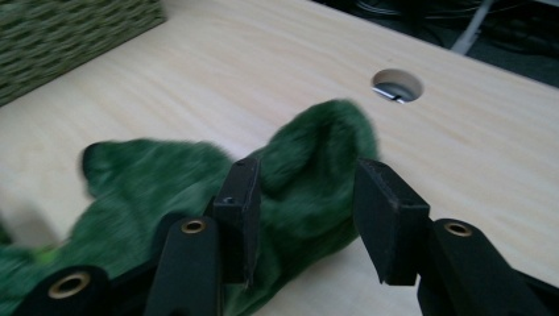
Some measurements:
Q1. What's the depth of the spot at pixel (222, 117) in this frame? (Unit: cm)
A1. 26.7 centimetres

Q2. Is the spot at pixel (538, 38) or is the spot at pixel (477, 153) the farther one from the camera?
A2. the spot at pixel (538, 38)

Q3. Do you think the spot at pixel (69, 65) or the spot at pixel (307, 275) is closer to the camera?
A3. the spot at pixel (307, 275)

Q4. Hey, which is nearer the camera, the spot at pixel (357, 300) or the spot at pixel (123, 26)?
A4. the spot at pixel (357, 300)

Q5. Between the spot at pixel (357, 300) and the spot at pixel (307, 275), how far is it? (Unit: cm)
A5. 3.4 centimetres

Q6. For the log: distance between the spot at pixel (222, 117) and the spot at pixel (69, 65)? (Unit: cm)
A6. 18.9 centimetres

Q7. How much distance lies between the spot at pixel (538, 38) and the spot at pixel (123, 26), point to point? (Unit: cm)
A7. 184.9 centimetres

